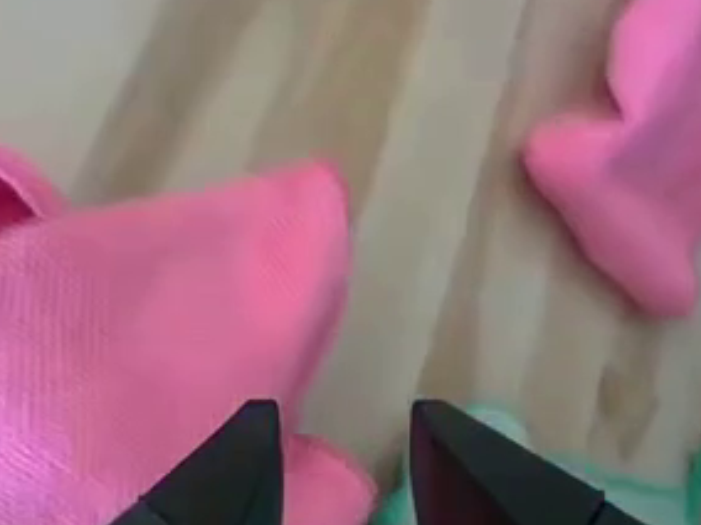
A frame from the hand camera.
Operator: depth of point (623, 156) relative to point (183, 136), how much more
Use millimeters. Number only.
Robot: 76
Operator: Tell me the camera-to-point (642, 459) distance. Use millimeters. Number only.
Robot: 372
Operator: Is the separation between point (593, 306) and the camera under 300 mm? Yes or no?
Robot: no
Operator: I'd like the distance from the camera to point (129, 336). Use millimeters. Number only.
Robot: 187
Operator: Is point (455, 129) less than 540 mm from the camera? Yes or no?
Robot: yes
